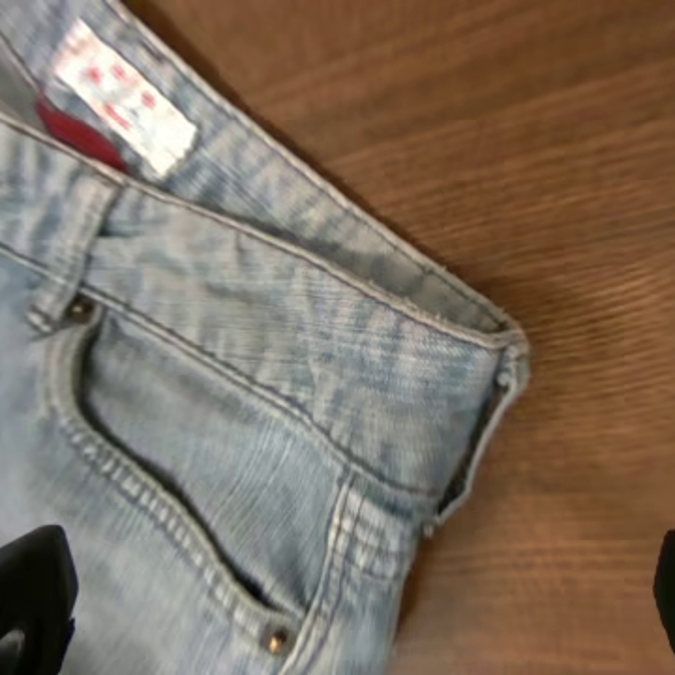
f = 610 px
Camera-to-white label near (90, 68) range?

18 cm

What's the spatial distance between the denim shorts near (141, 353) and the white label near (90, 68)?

9 cm

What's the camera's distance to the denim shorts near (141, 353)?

18 cm

